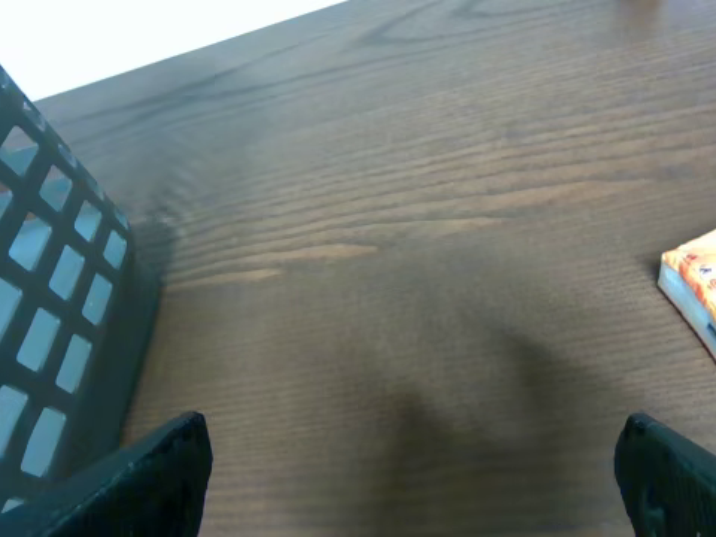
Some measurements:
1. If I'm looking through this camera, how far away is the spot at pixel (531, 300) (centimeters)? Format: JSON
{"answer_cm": 23.5}
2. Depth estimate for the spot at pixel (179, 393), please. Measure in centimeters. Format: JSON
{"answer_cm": 27.7}
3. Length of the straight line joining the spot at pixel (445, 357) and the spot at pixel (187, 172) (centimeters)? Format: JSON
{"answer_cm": 27.5}
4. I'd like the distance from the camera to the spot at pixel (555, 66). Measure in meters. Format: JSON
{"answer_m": 0.335}
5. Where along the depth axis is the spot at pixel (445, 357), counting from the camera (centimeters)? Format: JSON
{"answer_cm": 23.4}
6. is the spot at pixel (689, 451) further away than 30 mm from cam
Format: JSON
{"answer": true}
